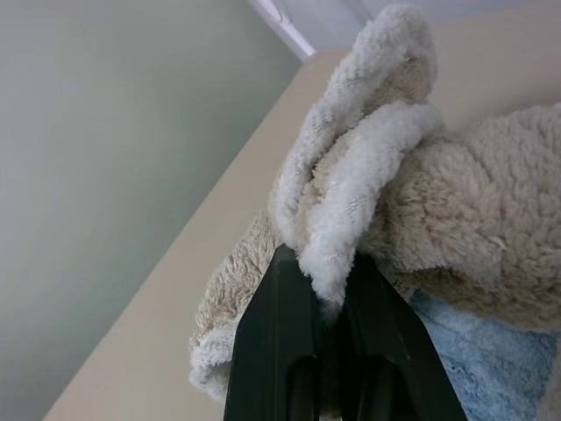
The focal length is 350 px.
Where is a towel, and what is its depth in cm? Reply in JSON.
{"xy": [457, 202], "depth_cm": 6.5}
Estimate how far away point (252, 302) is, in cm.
6.5
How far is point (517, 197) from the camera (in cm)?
6.2
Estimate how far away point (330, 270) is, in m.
0.06
